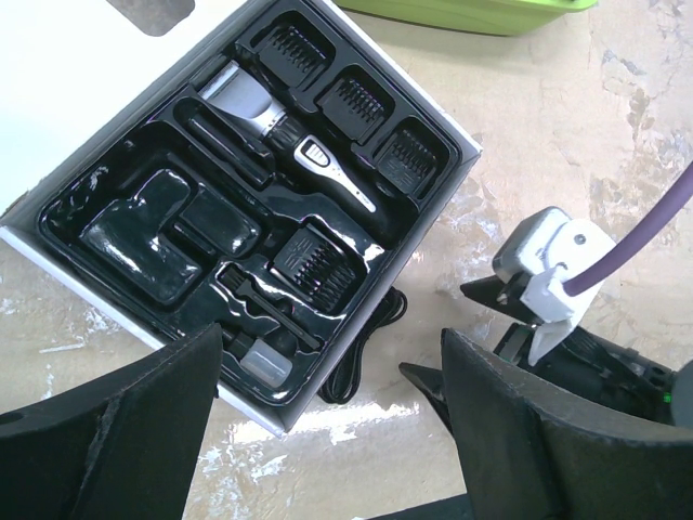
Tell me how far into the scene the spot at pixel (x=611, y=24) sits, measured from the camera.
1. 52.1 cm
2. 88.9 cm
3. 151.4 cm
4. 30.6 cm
1
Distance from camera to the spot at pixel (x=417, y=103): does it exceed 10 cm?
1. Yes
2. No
1
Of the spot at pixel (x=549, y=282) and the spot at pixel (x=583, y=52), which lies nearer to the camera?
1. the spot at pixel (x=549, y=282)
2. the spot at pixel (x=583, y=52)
1
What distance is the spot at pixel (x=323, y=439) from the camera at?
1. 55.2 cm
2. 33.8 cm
2
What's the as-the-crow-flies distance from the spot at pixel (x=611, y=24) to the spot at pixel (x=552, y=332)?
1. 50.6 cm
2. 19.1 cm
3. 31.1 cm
1
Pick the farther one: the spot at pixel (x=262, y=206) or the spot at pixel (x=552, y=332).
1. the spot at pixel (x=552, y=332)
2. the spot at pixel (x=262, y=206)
2
